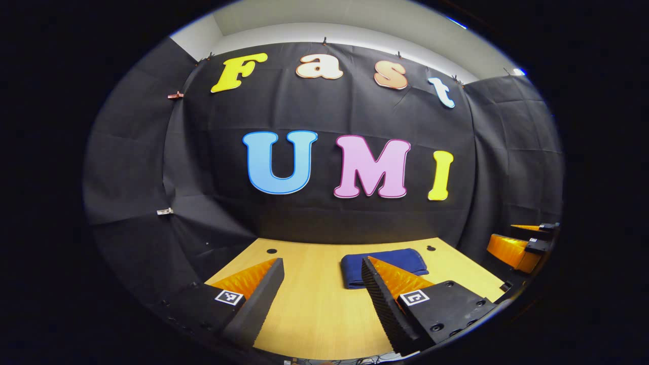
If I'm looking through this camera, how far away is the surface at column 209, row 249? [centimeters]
63.5 cm.
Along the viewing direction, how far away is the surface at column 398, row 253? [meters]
0.591 m.
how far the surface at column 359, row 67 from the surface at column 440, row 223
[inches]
42.1 in.
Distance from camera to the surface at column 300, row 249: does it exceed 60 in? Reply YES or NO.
NO.
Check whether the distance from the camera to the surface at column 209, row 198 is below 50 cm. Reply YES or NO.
NO.
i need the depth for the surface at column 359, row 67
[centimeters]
60.1 cm.
